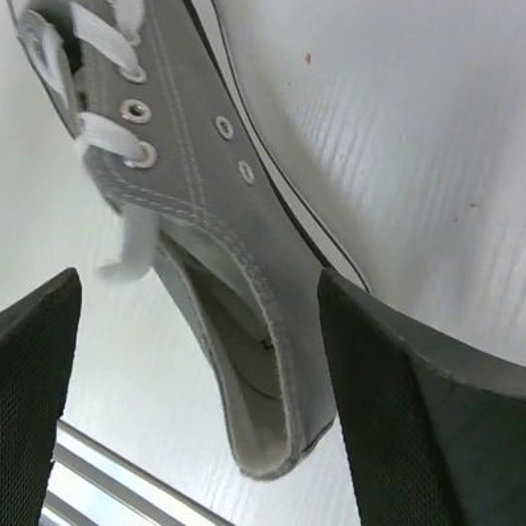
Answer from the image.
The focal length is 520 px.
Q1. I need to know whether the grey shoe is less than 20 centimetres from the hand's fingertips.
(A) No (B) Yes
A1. (B) Yes

